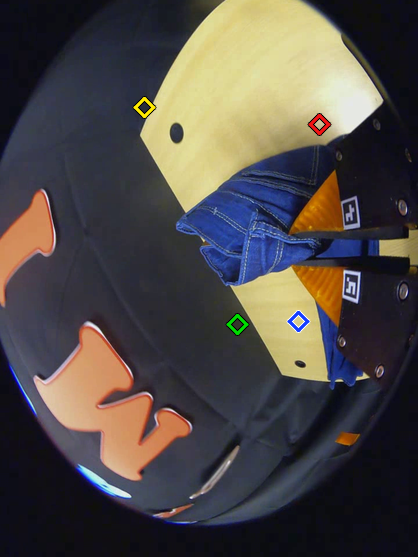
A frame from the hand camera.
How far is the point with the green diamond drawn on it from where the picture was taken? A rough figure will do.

It's roughly 552 mm from the lens.

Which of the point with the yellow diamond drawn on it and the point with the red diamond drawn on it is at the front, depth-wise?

the point with the red diamond drawn on it

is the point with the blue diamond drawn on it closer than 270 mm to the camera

No.

